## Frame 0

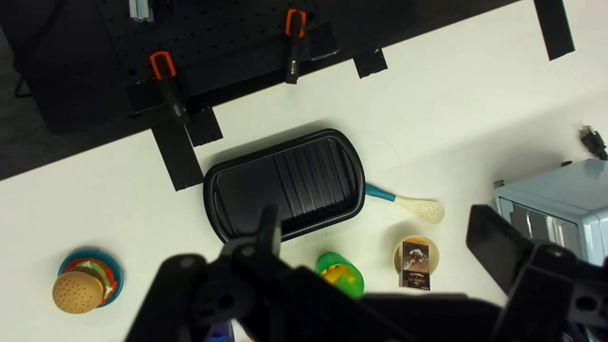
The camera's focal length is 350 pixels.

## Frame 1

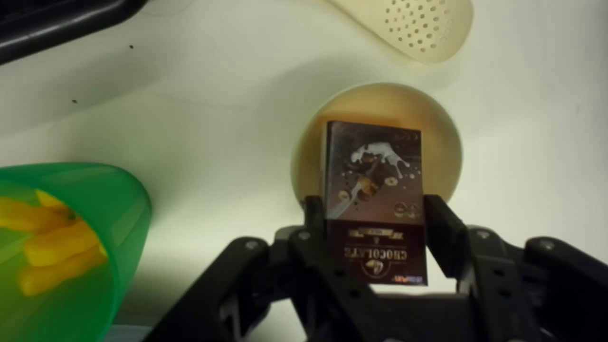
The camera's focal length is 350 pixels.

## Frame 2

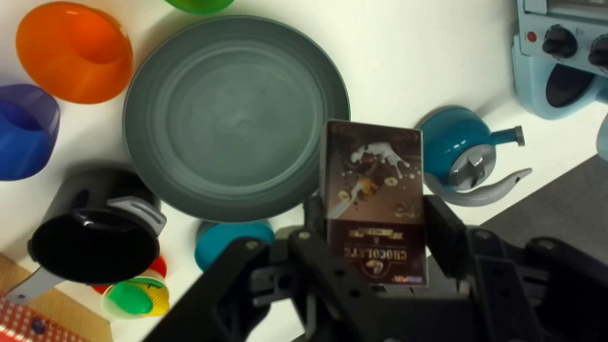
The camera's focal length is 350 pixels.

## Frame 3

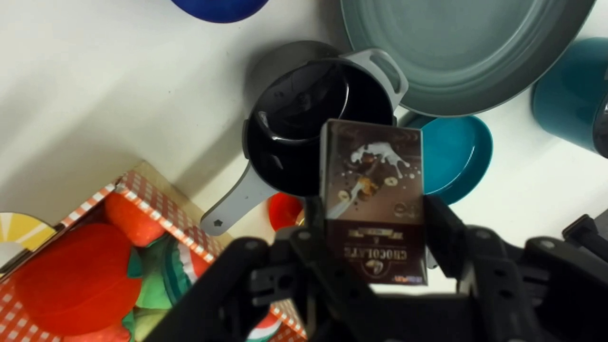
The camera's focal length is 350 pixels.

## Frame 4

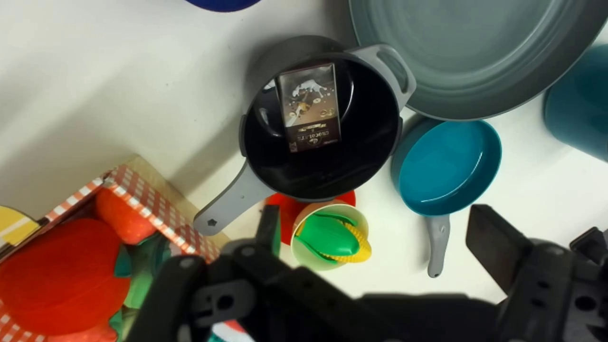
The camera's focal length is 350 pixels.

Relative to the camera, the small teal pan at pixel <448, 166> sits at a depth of 15.4 inches.
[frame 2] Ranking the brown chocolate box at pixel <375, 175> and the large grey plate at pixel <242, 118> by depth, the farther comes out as the large grey plate.
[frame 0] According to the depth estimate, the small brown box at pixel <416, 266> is 22.5 inches from the camera.
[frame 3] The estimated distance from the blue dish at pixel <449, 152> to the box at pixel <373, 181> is 11.3 inches.
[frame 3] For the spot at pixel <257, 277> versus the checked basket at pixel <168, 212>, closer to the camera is the spot at pixel <257, 277>.
